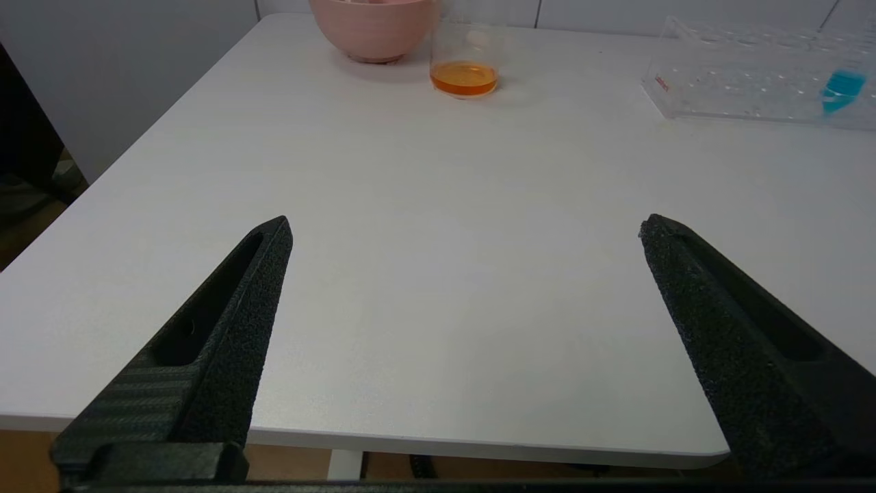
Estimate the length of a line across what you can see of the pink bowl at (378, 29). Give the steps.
Physical size ≈ 11.5 cm
Edges: (322, 31), (428, 31)
Size in pixels = 428 - 322 = 106 px
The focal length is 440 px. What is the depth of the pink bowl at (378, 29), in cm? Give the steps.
Distance from the camera = focal length * physical size / size in pixels = 440 * 11.5 / 106 = 47.7 cm
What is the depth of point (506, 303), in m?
0.268
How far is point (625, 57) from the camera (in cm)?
54.0
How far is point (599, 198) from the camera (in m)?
0.345
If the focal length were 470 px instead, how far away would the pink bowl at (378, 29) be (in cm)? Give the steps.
Distance from the camera = focal length * physical size / size in pixels = 470 * 11.5 / 106 = 51.0 cm
